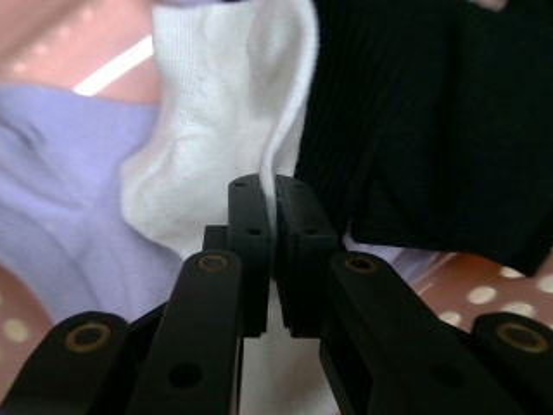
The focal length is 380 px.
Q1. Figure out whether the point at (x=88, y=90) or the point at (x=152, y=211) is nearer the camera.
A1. the point at (x=152, y=211)

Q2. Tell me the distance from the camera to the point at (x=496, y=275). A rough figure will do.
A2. about 6 in

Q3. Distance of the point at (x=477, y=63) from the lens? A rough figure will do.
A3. about 5 in

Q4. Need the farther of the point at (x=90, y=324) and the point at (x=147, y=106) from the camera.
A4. the point at (x=147, y=106)

